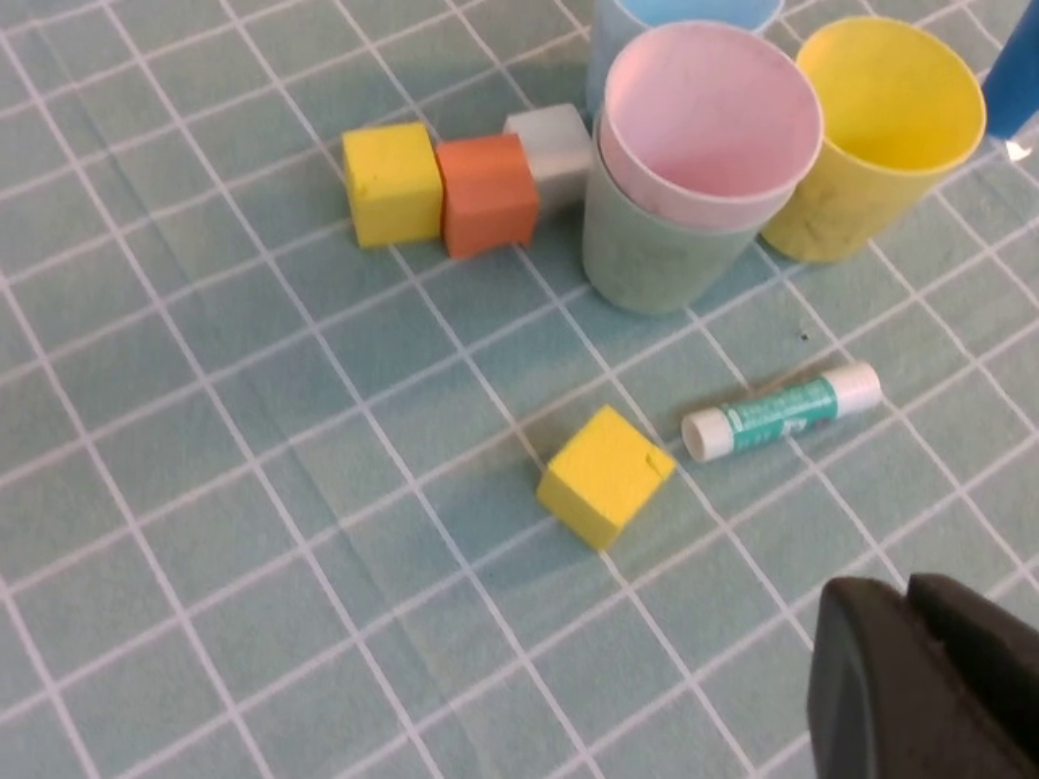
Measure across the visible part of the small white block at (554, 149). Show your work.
True size ≈ 4.3 cm
Edge pixels: (535, 108), (578, 200)
Apparent size = sqrt((578 - 535)^2 + (200 - 108)^2) = 102 px
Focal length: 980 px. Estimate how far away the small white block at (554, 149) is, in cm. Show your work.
Depth = focal length * true size / apparent size = 980 * 4.3 / 102 = 41.3 cm
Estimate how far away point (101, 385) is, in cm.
39.0
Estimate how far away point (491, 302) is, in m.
0.43
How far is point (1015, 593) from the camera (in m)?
0.40
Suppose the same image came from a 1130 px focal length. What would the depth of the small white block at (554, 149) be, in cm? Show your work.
Depth = focal length * true size / apparent size = 1130 * 4.3 / 102 = 47.6 cm
